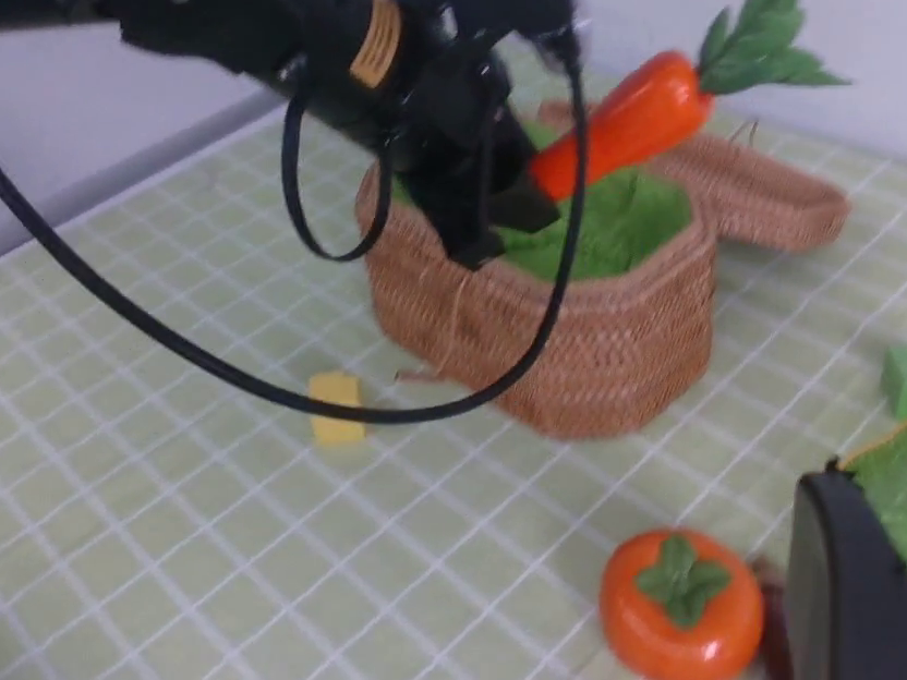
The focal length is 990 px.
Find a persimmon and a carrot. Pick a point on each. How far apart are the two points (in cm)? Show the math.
Persimmon: at (678, 596), depth ≈ 51.8 cm
Carrot: at (654, 111), depth ≈ 48.4 cm
Gap across the image ≈ 24.8 cm
Depth gap = 51.8 - 48.4 = 3.4 cm
Straight-line distance = √(gap across the image² + depth gap²) = √(24.8² + 3.4²) = 25.0 cm
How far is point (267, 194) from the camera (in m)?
1.008
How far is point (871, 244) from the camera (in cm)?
83.4
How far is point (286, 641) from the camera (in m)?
0.593
